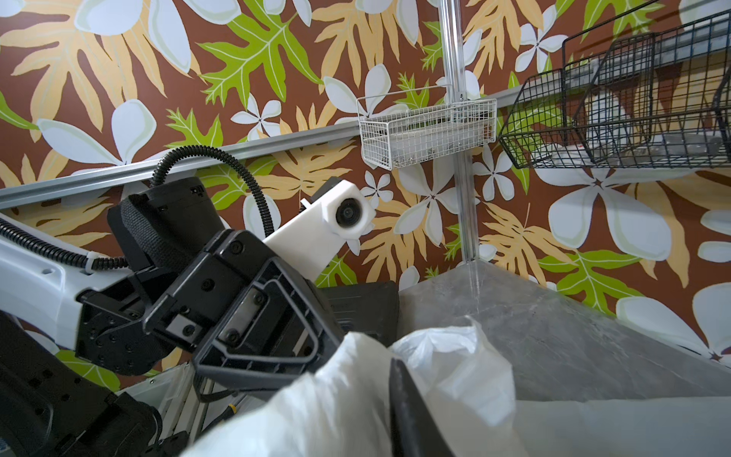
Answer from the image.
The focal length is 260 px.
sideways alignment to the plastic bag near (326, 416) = Left: 1.0 cm
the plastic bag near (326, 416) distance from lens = 6.7 cm
